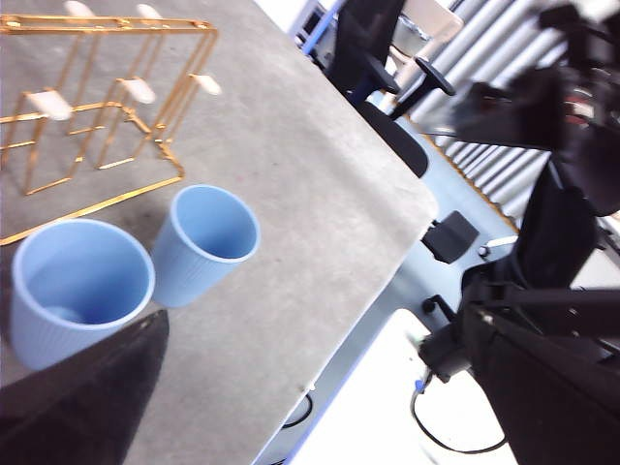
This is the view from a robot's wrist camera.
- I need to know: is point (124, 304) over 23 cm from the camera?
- yes
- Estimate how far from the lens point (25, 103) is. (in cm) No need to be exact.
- 47 cm
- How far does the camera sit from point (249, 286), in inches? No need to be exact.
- 20 in
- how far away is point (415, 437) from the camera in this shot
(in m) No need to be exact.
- 0.51 m
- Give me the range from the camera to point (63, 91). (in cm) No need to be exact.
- 51 cm
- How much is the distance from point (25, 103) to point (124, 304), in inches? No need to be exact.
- 12 in
